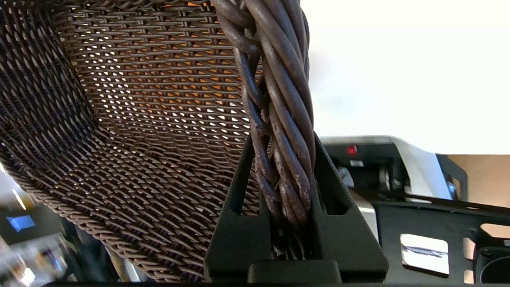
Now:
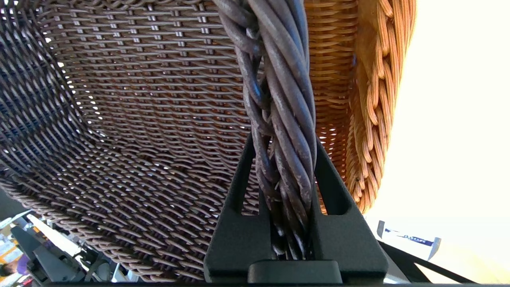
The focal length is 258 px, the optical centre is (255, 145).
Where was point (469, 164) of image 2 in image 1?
[379, 81]
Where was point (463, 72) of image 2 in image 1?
[349, 15]
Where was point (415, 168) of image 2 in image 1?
[347, 98]
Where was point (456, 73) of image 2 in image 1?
[346, 17]
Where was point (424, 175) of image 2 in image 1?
[355, 102]
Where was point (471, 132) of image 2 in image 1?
[371, 56]
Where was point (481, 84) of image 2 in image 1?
[362, 19]
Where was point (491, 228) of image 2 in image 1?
[414, 132]
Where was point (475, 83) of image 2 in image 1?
[359, 20]
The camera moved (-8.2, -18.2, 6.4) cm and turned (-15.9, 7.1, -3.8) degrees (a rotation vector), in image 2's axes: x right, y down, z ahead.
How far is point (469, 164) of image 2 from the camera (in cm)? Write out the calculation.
Same point in image 1: (379, 81)
Lens distortion: small
Without the rotation = (379, 81) rotated by (15.9, -7.1, 3.8) degrees = (359, 11)
Disparity in y = 11 - 164 = -153 px
Pixels from centre = 11 - 145 = -134 px
Depth = (focal length × move down - pixels from centre × move ahead) / disparity = (258 × (-18.2) - (-134) × 6.4) / (-153) = (-4695.6 - (-857.6)) / (-153) = -3838 / (-153) = 25.1 cm
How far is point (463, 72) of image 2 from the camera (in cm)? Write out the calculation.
Same point in image 1: (349, 15)
Lens distortion: small
Without the rotation = (349, 15) rotated by (15.9, -7.1, 3.8) degrees = (341, -76)
Disparity in y = -76 - 72 = -148 px
Pixels from centre = -76 - 145 = -221 px
Depth = (focal length × move down - pixels from centre × move ahead) / disparity = (258 × (-18.2) - (-221) × 6.4) / (-148) = (-4695.6 - (-1414.4)) / (-148) = -3281.2 / (-148) = 22.2 cm
